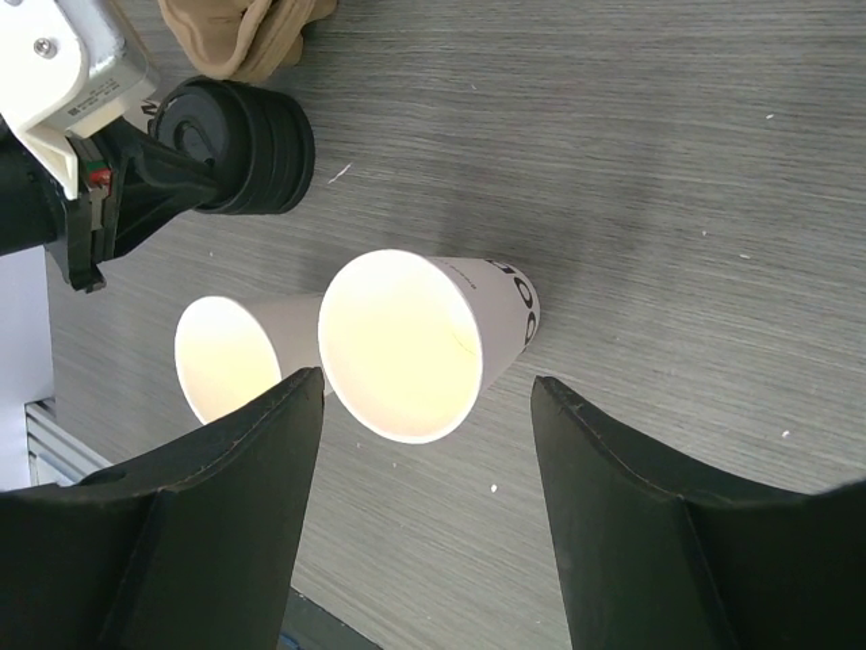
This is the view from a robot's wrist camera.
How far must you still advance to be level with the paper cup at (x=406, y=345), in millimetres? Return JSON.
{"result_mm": 82}

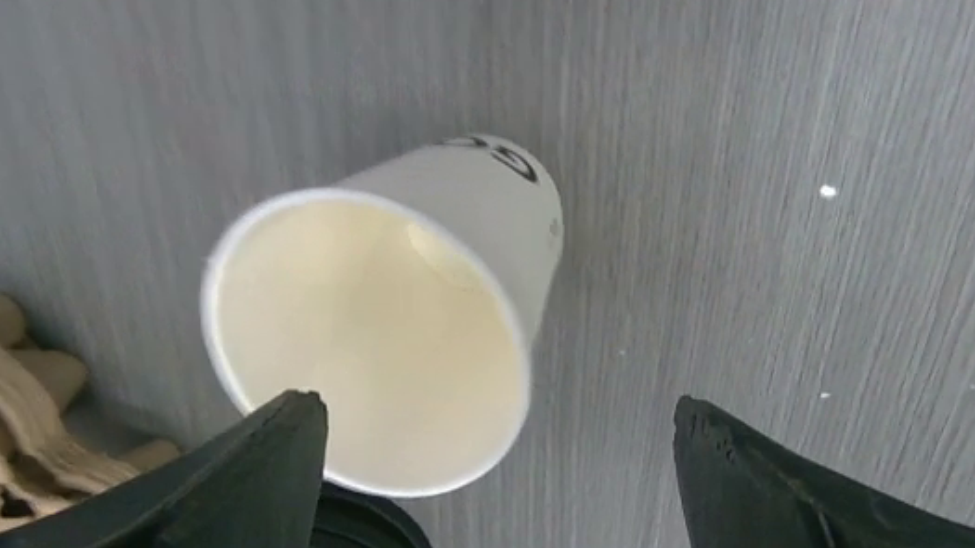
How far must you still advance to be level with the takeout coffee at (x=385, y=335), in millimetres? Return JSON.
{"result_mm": 59}

